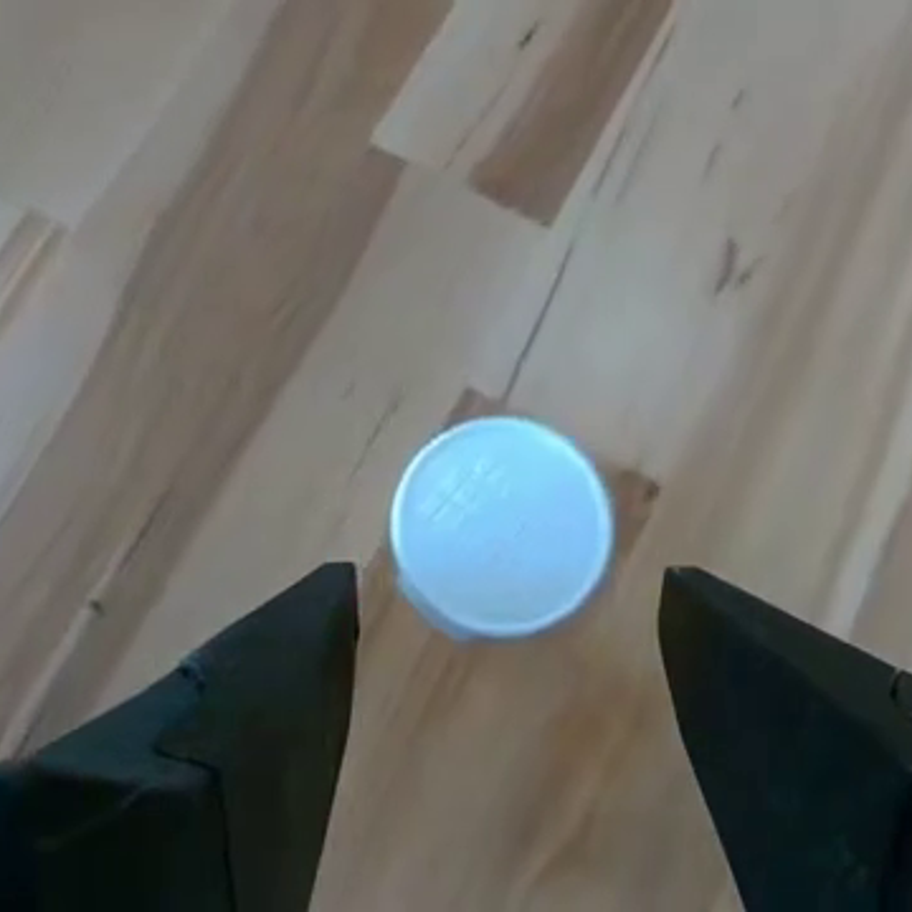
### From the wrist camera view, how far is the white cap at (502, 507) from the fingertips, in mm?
18mm

